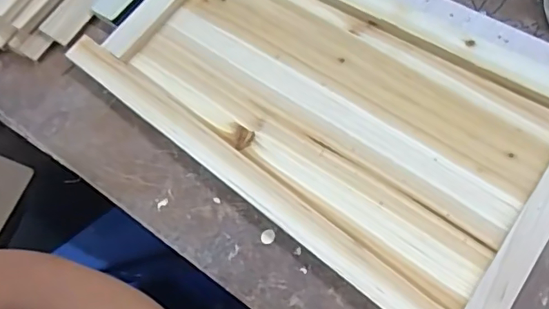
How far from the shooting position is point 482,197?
38.1 cm

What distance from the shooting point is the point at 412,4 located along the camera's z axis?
45.6cm

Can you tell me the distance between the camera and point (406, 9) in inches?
17.90

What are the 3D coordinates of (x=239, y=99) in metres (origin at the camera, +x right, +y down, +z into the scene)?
(-0.030, -0.051, 0.465)

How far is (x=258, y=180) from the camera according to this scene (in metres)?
0.42

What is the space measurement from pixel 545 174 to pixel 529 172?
13 mm

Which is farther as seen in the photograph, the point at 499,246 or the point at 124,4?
the point at 124,4

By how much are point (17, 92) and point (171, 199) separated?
7.94 inches

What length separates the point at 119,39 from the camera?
50.7 centimetres

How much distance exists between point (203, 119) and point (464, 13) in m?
0.26

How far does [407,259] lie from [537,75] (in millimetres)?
198

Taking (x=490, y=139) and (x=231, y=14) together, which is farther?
(x=231, y=14)

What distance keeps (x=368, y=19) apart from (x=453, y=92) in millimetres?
110

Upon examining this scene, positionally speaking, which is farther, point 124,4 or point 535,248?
point 124,4

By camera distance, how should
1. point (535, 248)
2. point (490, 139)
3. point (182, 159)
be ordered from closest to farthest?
point (535, 248), point (490, 139), point (182, 159)

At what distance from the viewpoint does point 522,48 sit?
0.42 metres

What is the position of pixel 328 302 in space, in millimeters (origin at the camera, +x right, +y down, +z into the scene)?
(44, 117, 389)

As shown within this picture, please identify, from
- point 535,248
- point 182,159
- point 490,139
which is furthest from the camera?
point 182,159

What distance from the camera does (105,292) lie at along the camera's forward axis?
370mm

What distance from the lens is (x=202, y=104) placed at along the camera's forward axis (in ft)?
1.54

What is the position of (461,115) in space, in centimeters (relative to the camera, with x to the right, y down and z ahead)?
(16.3, -3.4, 41.2)

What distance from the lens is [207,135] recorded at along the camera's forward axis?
0.45m

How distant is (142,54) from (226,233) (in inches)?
7.73
